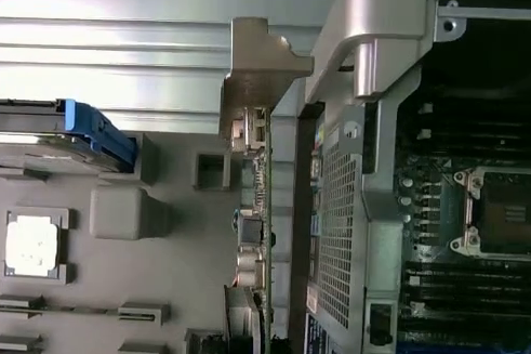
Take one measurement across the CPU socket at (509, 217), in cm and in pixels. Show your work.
Real size ≈ 7.4 cm
Edge pixels: (508, 259), (512, 168)
Size in pixels = √((512 - 508)² + (259 - 168)²) = 91 px
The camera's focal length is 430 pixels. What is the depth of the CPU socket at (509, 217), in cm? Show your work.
Depth = focal length × real size / size in pixels = 430 × 7.4 / 91 = 35.0 cm
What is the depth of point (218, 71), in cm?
37.2
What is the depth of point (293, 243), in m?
0.35
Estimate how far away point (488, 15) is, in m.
0.20
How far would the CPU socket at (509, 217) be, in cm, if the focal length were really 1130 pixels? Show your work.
Depth = focal length × real size / size in pixels = 1130 × 7.4 / 91 = 91.9 cm
